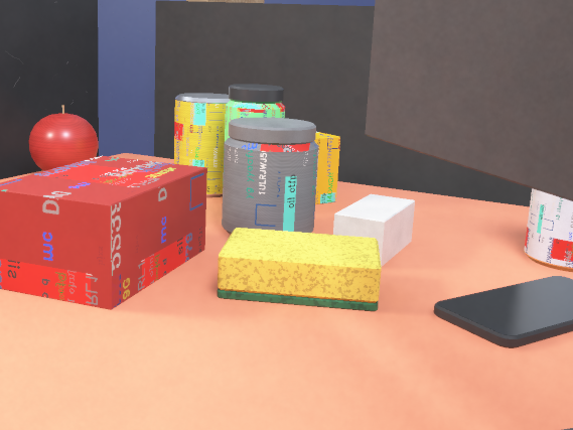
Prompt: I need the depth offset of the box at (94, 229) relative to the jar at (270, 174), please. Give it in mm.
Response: -158 mm

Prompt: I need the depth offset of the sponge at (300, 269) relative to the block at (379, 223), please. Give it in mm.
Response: -89 mm

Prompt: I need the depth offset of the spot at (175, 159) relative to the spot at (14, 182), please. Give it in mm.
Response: 306 mm

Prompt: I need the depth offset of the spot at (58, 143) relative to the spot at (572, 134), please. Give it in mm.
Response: 560 mm

